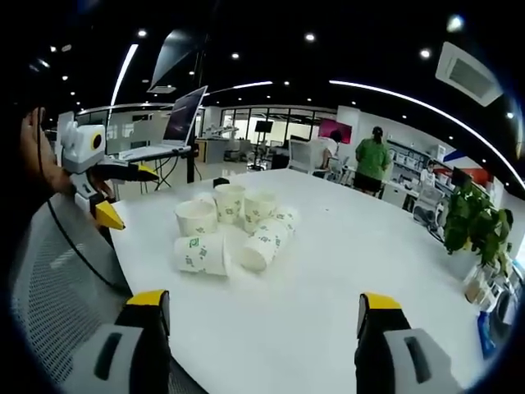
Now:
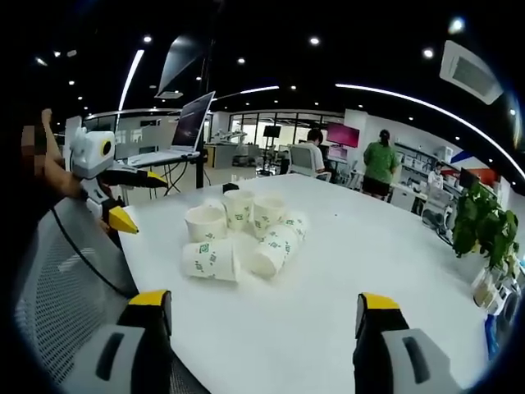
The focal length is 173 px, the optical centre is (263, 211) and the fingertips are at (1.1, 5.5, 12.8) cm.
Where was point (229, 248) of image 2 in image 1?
[220, 242]
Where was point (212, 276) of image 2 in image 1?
[203, 270]
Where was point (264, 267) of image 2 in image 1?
[254, 261]
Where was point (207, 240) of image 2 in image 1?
[197, 235]
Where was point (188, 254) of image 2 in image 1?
[178, 249]
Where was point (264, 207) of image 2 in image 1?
[255, 201]
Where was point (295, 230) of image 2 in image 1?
[286, 224]
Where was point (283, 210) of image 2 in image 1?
[274, 204]
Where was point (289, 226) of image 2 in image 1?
[279, 220]
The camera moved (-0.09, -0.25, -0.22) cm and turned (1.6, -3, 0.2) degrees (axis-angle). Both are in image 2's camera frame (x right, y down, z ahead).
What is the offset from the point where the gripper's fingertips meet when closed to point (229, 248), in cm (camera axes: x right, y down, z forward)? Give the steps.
Match in image 1: (220, 242)
Lens distortion: small
With the camera's turn undone = (220, 242) rotated by (-1.6, 3, -0.2) degrees = (229, 247)
Parallax in y = 247 − 248 = -1 px, too small to triangulate
Depth ≈ 24.2 cm
Right of the camera ≈ -4.8 cm
Down from the camera ≈ 5.4 cm
From the fingertips = (right, down, depth) − fingertips = (-4.8, 5.4, 24.2) − (1.1, 5.5, 12.8) = (-5.9, -0.1, 11.4) cm
If I closed now, would that point be between the fingertips? no
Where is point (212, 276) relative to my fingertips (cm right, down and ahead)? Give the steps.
Match in image 1: (203, 270)
Lens distortion: small
With the camera's turn undone = (203, 270) rotated by (-1.6, 3, -0.2) degrees = (213, 275)
Parallax in x = 213 − 212 = 1 px, too small to triangulate
Depth ≈ 24.1 cm
Right of the camera ≈ -7.6 cm
Down from the camera ≈ 9.8 cm
From the fingertips = (right, down, depth) − fingertips = (-7.6, 9.8, 24.1) − (1.1, 5.5, 12.8) = (-8.7, 4.3, 11.3) cm
If I closed now, would that point be between the fingertips? no
